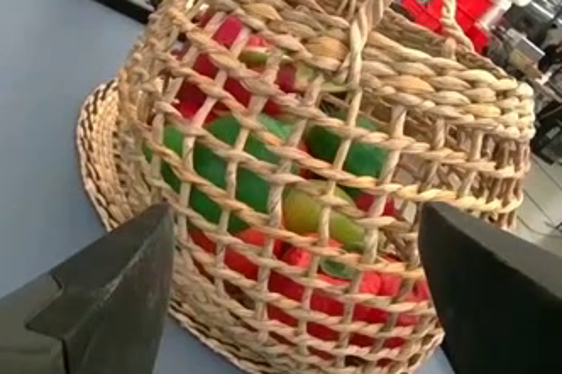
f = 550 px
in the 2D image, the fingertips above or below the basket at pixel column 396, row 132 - Below
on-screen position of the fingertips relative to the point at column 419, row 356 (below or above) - Above
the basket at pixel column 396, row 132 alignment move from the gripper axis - Right: 6.7 centimetres, then down: 4.2 centimetres
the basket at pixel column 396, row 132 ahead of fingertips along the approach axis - 16.0 centimetres
